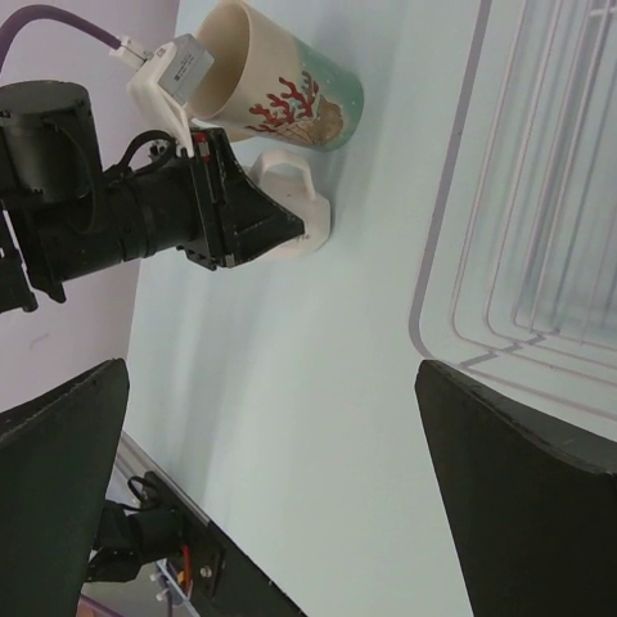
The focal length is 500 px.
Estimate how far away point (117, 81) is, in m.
0.766
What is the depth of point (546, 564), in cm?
7.9
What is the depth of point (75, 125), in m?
0.277
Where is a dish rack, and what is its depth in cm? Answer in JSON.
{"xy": [548, 289], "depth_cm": 32.6}
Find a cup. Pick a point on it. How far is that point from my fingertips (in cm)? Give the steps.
Where the fingertips would meet: at (271, 368), depth ≈ 14.9 cm
Cup: at (271, 86), depth ≈ 37.7 cm
Forward = object depth - fingertip depth = 37.7 - 14.9 = 22.8 cm
Right of the fingertips ≈ -0.2 cm
Down from the fingertips ≈ -18.6 cm
Straight-line distance = √(forward² + right² + down²) = √(22.8² + (-0.2)² + (-18.6)²) = 29.4 cm
